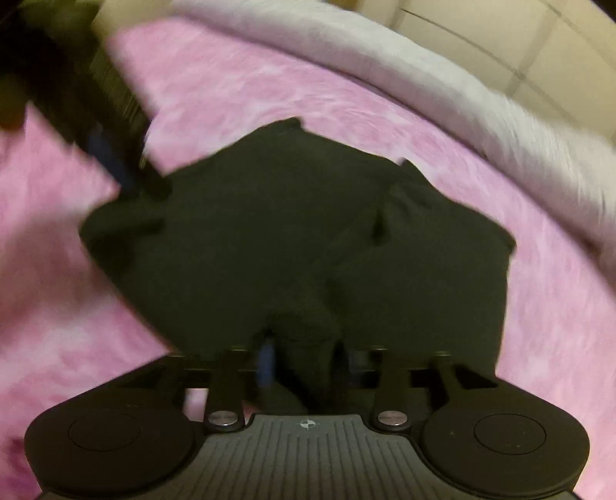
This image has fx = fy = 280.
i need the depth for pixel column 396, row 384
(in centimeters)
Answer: 6.9
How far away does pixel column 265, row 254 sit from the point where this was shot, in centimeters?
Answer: 18.5
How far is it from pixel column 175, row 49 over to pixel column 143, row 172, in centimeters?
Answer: 63.6
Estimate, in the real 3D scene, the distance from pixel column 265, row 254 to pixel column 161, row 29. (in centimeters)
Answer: 94.2
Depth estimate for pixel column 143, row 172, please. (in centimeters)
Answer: 14.3
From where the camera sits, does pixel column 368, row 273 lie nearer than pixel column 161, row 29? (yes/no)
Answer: yes
